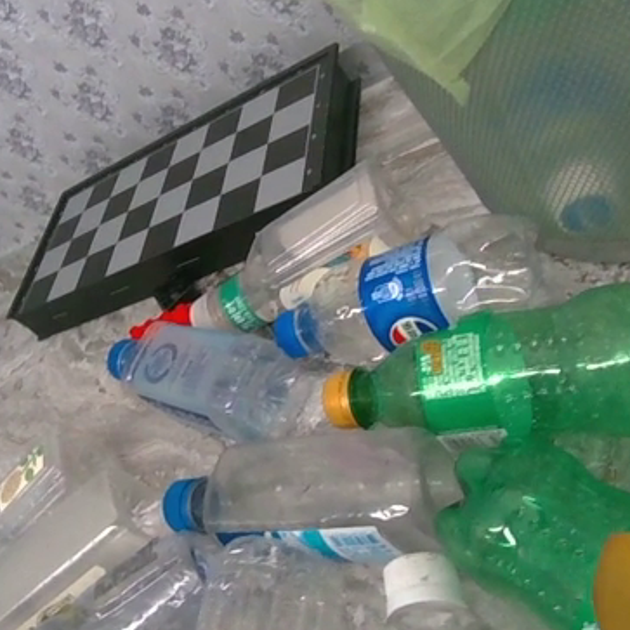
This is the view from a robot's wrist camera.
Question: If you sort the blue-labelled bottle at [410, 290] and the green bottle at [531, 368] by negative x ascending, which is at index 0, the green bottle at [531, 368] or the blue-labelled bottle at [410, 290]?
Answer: the green bottle

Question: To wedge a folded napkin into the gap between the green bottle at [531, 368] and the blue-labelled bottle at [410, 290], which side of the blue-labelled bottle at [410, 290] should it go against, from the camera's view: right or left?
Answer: right

